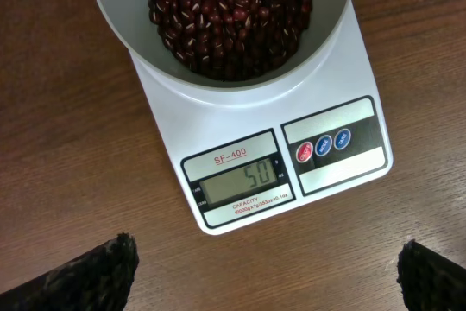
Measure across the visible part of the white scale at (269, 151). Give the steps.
True size ≈ 15.2 cm
Opposite edges: (165, 145), (375, 82)
Size in pixels = √((375 - 165)² + (145 - 82)²) = 219 px
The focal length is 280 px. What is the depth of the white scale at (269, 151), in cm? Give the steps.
Distance = focal length · true size / size in pixels = 280 · 15.2 / 219 = 19.4 cm
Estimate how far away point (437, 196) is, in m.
0.231
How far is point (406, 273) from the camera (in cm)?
9.6
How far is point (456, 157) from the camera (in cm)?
23.0
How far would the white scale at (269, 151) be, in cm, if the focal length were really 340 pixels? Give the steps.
Distance = focal length · true size / size in pixels = 340 · 15.2 / 219 = 23.6 cm
